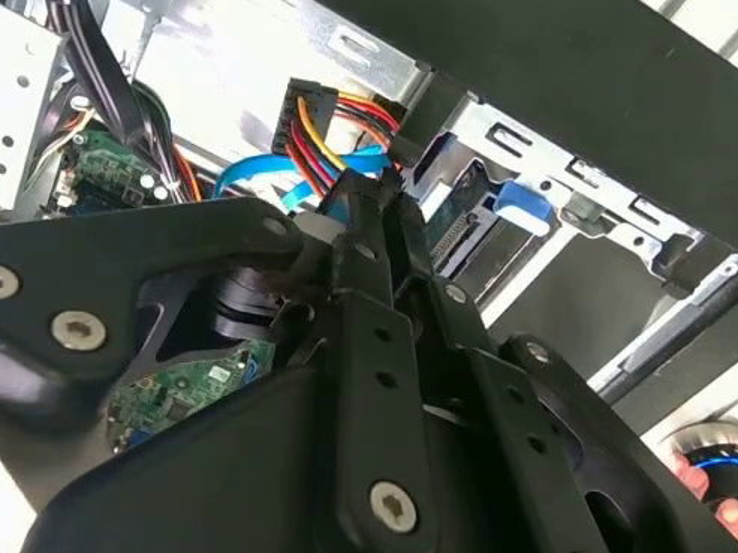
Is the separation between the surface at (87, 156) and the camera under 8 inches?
no
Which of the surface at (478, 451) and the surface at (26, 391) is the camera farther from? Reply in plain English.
Comparing the surface at (26, 391) and the surface at (478, 451), the more distant object is the surface at (478, 451).
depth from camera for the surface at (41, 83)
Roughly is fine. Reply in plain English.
The surface at (41, 83) appears at a camera distance of 6 inches.
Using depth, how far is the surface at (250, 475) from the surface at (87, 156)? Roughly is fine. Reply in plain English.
Straight-line distance, the surface at (250, 475) to the surface at (87, 156): 12 inches.
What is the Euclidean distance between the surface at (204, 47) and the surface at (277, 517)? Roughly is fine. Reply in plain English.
The distance separating the surface at (204, 47) and the surface at (277, 517) is roughly 11 inches.
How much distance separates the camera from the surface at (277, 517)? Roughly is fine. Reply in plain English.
The depth of the surface at (277, 517) is 3 inches.
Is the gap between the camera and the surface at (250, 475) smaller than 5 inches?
yes
